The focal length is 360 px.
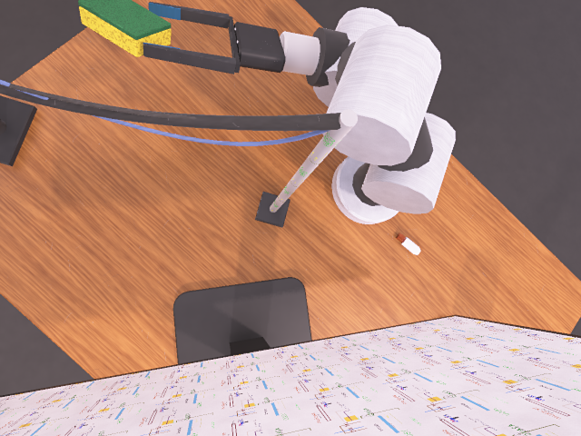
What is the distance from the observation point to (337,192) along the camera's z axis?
0.64m

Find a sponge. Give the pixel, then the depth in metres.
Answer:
(125, 24), 0.428 metres

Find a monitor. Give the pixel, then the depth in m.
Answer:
(320, 378), 0.317 m

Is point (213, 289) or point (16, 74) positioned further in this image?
point (16, 74)

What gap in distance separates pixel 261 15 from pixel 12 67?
100.2 cm

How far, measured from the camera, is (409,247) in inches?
26.51

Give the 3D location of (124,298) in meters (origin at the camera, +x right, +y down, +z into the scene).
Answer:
(-0.264, 0.128, 0.577)

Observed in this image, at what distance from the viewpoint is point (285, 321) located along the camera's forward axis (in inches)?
24.03

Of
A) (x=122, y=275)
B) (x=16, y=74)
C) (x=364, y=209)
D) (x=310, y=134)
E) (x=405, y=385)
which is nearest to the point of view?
(x=405, y=385)

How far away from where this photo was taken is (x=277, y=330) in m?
0.61

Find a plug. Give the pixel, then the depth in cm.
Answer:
(408, 243), 67.3 cm

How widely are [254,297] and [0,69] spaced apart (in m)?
1.23

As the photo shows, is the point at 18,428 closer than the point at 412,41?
Yes

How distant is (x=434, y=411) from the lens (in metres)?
0.23

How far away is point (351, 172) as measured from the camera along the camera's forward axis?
648 millimetres

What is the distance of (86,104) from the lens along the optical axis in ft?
1.21

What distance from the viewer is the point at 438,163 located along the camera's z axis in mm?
489

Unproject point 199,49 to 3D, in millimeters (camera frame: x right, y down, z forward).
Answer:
(-167, -309, 665)

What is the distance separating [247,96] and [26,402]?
542 millimetres

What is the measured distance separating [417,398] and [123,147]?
1.878 feet
